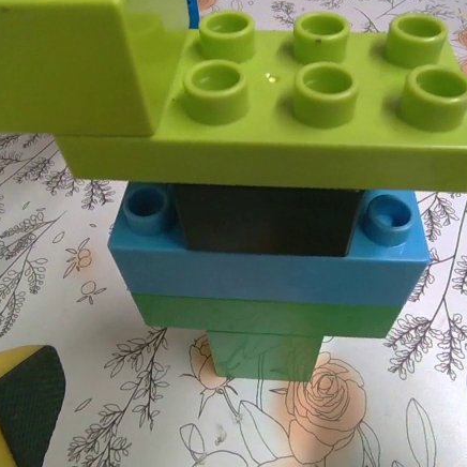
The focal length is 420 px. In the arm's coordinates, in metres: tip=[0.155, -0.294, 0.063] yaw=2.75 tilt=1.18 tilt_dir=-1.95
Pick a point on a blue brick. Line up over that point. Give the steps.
Blue brick: at (377, 274)
Where the gripper would land: (267, 423)
Gap right in the image: about 0.021 m
Gap up in the image: about 0.006 m
Image right, in the arm's axes = (cos(yaw), sin(yaw)) = (cos(2.75), sin(2.75)) = (-0.924, 0.382)
Image up, in the arm's axes = (-sin(yaw), cos(yaw)) = (-0.382, -0.924)
Move = gap right * image right + gap up * image up = 0.021 * (-0.924, 0.382) + 0.006 * (-0.382, -0.924) = (-0.022, 0.002) m
Goal = tip + move = (0.155, -0.294) + (-0.022, 0.002) = (0.133, -0.292) m
Distance to move = sqrt((-0.022)^2 + 0.002^2) = 0.022 m
Already lined up (within 0.02 m)? 0.022 >= 0.02, so no
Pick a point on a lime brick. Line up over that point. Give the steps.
Lime brick: at (61, 43)
Where the gripper would land: (267, 423)
Gap right in the image: about -0.022 m
Gap up in the image: about 0.008 m
Image right, in the arm's axes = (cos(yaw), sin(yaw)) = (cos(2.75), sin(2.75)) = (-0.924, 0.382)
Image up, in the arm's axes = (-sin(yaw), cos(yaw)) = (-0.382, -0.924)
Move = gap right * image right + gap up * image up = -0.022 * (-0.924, 0.382) + 0.008 * (-0.382, -0.924) = (0.017, -0.016) m
Goal = tip + move = (0.155, -0.294) + (0.017, -0.016) = (0.172, -0.310) m
Distance to move = sqrt(0.017^2 + (-0.016)^2) = 0.023 m
Already lined up (within 0.02 m)? 0.023 >= 0.02, so no
